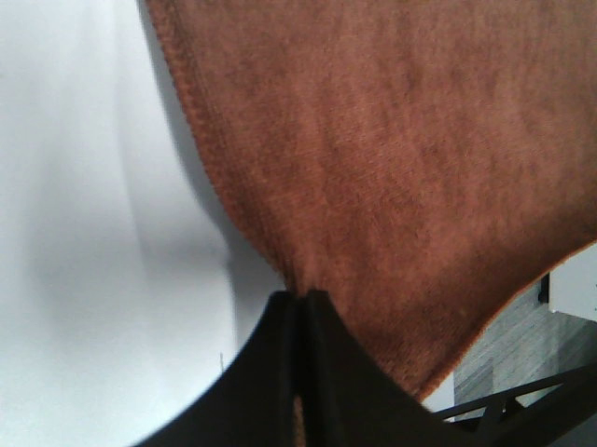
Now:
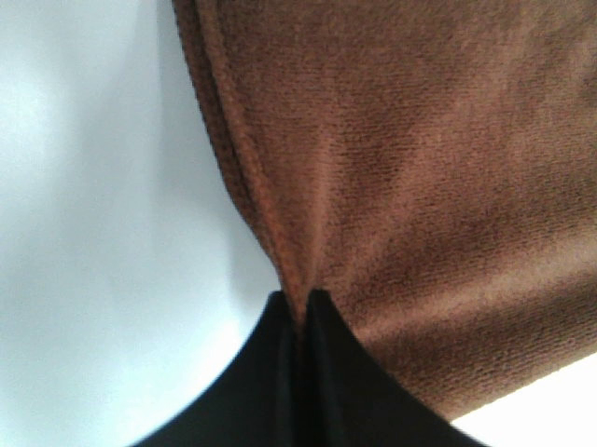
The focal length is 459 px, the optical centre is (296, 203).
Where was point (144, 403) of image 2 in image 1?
out of view
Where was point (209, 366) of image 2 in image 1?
out of view
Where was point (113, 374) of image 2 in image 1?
out of view
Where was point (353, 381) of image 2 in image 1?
on the gripper
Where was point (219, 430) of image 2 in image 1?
on the gripper
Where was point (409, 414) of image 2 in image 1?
on the gripper
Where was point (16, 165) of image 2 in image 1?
out of view
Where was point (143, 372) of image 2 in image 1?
out of view
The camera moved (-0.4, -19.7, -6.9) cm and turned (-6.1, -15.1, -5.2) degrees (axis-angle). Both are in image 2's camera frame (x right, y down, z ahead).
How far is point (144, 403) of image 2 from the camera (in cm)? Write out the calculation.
Same point in image 1: out of view, so can't triangulate
Estimated depth ≈ 14.9 cm
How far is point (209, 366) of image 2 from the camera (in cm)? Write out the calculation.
Same point in image 1: out of view, so can't triangulate
Estimated depth ≈ 15.4 cm
